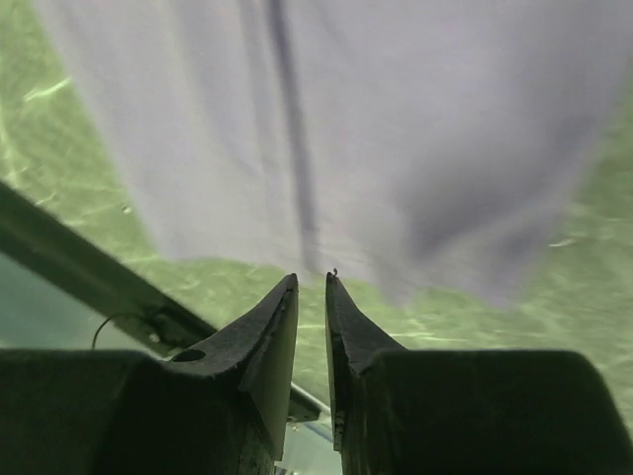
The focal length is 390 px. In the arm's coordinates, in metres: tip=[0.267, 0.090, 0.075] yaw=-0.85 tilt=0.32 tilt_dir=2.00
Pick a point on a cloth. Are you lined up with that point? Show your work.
Cloth: pixel (401, 143)
Spot straight below the gripper: (353, 184)
Error right in the picture ~ 0.020 m
Error up in the picture ~ 0.027 m
Picture right, in the arm's axes = (cos(yaw), sin(yaw)) = (cos(-0.85), sin(-0.85)) = (0.660, -0.751)
Picture up, in the arm's axes = (-sin(yaw), cos(yaw)) = (0.751, 0.660)
Move = error right * picture right + error up * picture up = 0.020 * (0.660, -0.751) + 0.027 * (0.751, 0.660) = (0.033, 0.003) m
Target = tip + move = (0.267, 0.090) + (0.033, 0.003) = (0.300, 0.093) m
Length of the move = sqrt(0.033**2 + 0.003**2) = 0.033 m
Lined up (within 0.02 m)? 0.033 >= 0.02, so no
